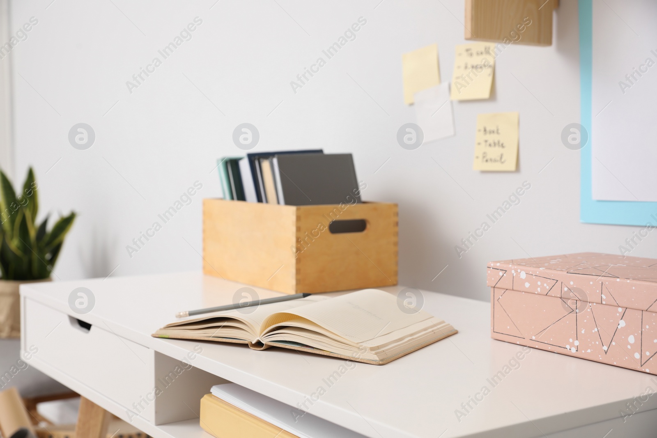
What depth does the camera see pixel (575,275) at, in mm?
858 mm
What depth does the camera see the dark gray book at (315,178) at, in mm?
1203 mm
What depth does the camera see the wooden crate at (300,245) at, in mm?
1134 mm
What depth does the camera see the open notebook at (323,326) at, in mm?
878 mm
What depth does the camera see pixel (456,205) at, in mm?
1212 mm
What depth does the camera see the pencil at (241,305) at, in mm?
1009 mm
